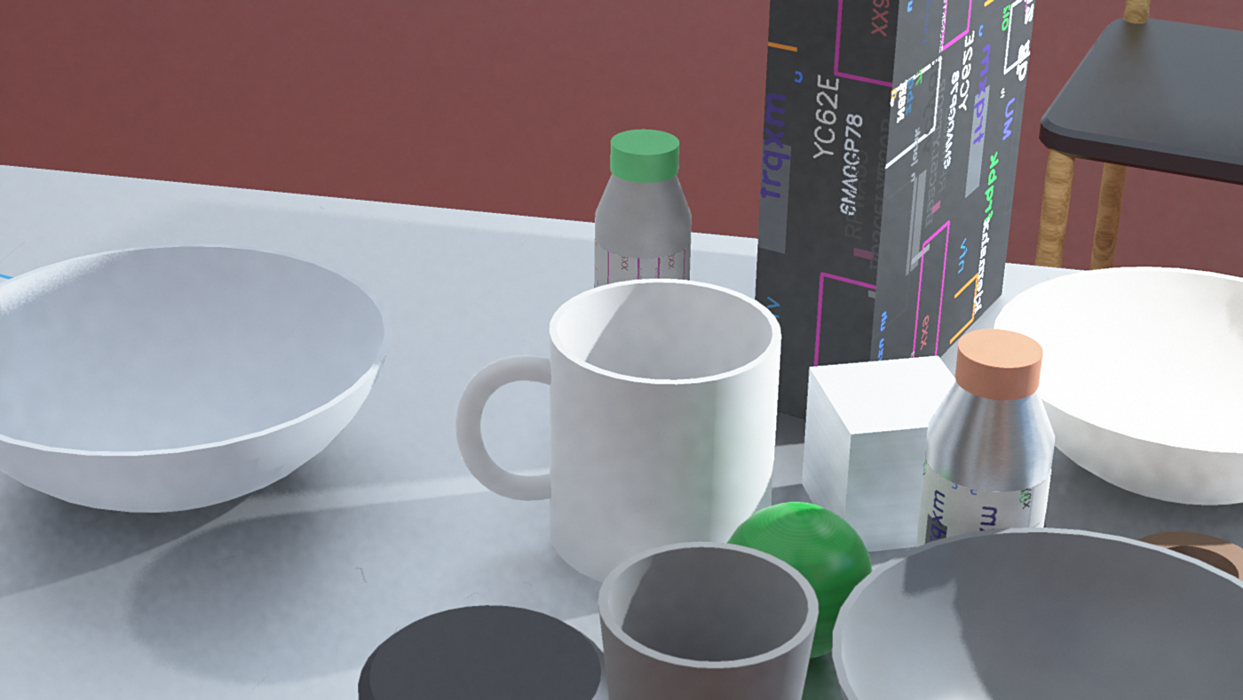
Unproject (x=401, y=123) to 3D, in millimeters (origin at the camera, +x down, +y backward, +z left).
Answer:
(-373, -3340, 363)

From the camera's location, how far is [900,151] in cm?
83.6

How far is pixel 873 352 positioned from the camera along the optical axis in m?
0.868

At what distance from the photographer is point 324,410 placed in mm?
785

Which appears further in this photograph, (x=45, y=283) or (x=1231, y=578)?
(x=45, y=283)

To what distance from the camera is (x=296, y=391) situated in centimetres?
88.9

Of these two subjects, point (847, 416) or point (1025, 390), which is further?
point (847, 416)

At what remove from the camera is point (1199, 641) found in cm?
70.3

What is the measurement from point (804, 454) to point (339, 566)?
0.650 feet

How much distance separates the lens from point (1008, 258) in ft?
9.533

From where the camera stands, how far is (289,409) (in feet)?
2.897

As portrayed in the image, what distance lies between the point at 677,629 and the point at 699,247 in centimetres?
44.4

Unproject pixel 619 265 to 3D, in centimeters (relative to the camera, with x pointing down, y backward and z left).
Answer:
(-3.7, -89.0, 0.1)

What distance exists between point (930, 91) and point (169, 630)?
37.9cm

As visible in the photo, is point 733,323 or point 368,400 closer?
point 733,323

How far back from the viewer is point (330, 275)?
0.896 metres

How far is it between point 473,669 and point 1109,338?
38.2 centimetres
